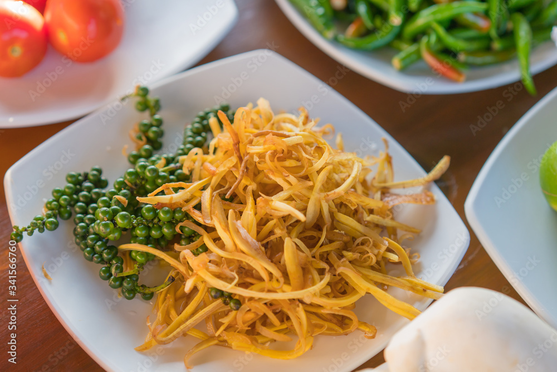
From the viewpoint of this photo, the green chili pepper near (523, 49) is 0.290 m away.
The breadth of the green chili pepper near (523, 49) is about 0.007 m.
